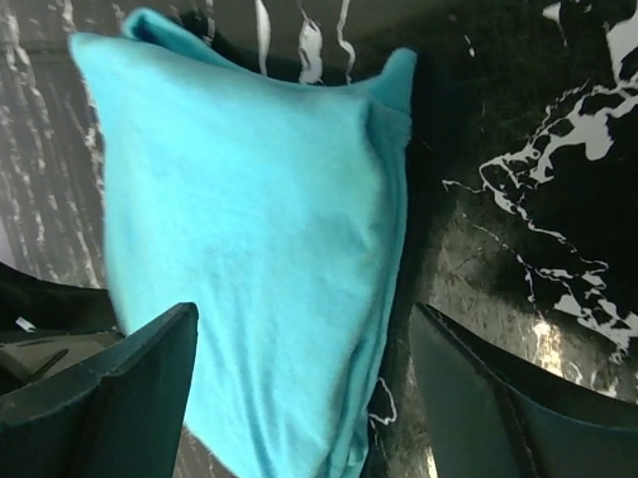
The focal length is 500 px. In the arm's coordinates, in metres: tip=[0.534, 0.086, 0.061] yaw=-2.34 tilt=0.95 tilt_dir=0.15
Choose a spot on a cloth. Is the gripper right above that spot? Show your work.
Cloth: pixel (256, 190)
Where the gripper would land: (357, 290)
Offset right in the picture ≈ -0.050 m
Offset up in the picture ≈ 0.026 m
Picture right, in the arm's axes = (cos(yaw), sin(yaw)) = (cos(-2.34), sin(-2.34)) = (-0.696, -0.718)
Picture up, in the arm's axes = (-sin(yaw), cos(yaw)) = (0.718, -0.696)
Move = offset right × picture right + offset up × picture up = -0.050 × (-0.696, -0.718) + 0.026 × (0.718, -0.696) = (0.053, 0.018) m
Goal = tip + move = (0.534, 0.086) + (0.053, 0.018) = (0.587, 0.104) m
Distance to move = √(0.053² + 0.018²) = 0.056 m
Lined up (within 0.02 m)? 0.056 ≥ 0.02, so no
